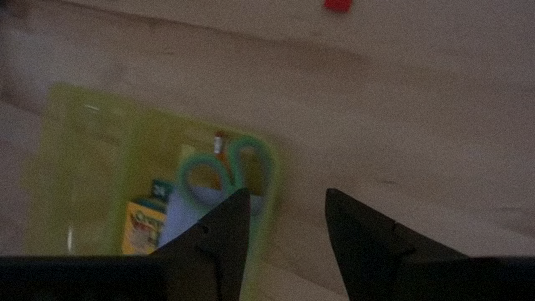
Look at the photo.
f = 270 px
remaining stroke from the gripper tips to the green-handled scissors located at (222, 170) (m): 0.12
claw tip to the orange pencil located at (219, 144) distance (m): 0.14
